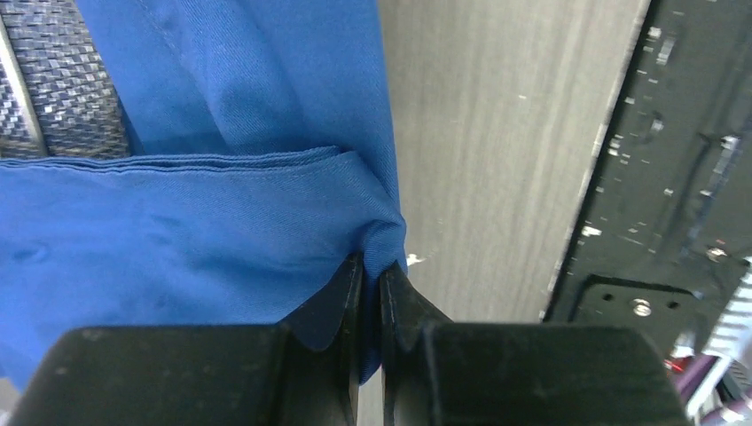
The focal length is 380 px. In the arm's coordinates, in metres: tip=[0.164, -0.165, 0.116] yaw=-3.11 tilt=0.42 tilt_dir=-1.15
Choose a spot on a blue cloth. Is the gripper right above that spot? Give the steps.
Blue cloth: at (238, 79)
Spot straight below the gripper: (398, 166)
Gap right in the picture: about -0.065 m
Gap up in the picture: about 0.060 m
Picture right, in the arm's axes = (cos(yaw), sin(yaw)) = (cos(-3.11), sin(-3.11)) = (-1.000, -0.032)
Picture up, in the arm's axes = (-sin(yaw), cos(yaw)) = (0.032, -1.000)
Move = gap right * picture right + gap up * picture up = -0.065 * (-1.000, -0.032) + 0.060 * (0.032, -1.000) = (0.067, -0.058) m
New position = tip + move = (0.164, -0.165) + (0.067, -0.058) = (0.231, -0.223) m
Length of the move = sqrt(0.067^2 + (-0.058)^2) = 0.089 m
Lined up (within 0.02 m)? 0.089 >= 0.02, so no
